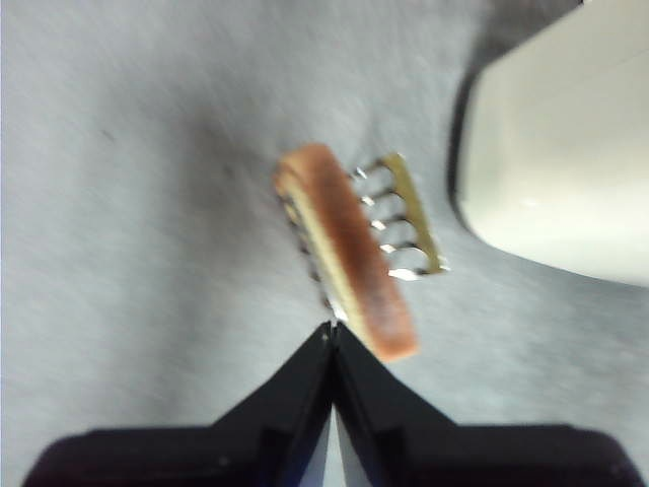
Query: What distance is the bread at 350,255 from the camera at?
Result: Close to 8.0 inches.
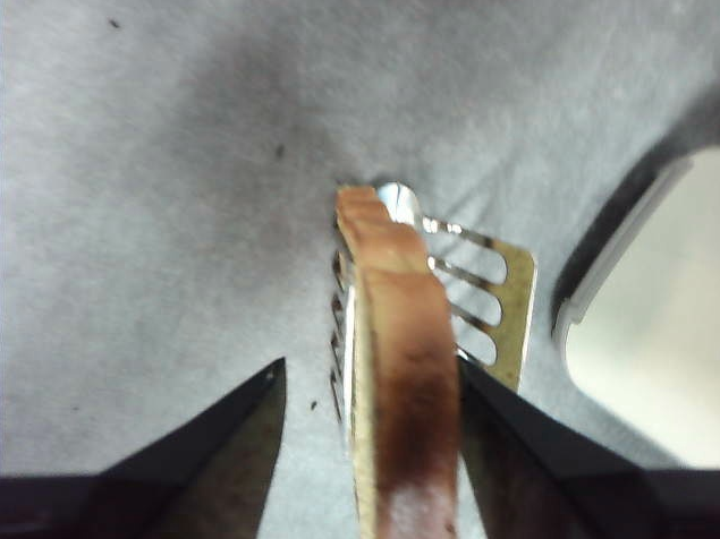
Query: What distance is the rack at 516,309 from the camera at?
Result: Close to 7.7 inches.
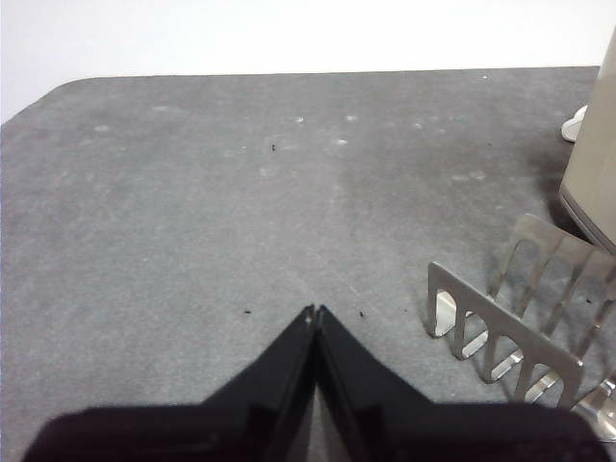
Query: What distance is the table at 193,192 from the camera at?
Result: Close to 16.1 inches.
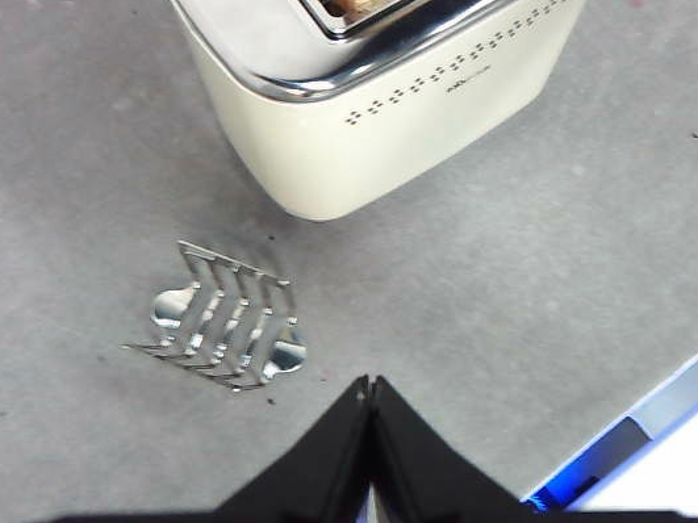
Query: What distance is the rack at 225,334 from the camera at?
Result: Close to 17.1 inches.
